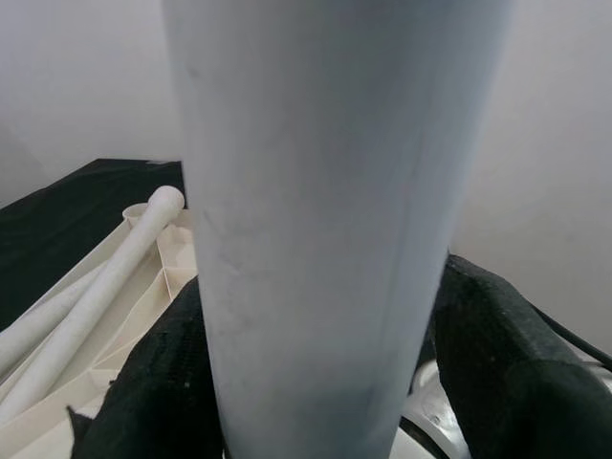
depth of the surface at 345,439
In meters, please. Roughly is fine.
0.06 meters.

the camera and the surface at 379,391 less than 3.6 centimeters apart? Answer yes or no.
No.

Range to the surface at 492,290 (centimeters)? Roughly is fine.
7 centimeters.

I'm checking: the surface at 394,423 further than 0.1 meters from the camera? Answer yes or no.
No.

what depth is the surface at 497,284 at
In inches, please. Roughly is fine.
3 inches.

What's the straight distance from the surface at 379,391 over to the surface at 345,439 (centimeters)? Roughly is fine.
1 centimeter.

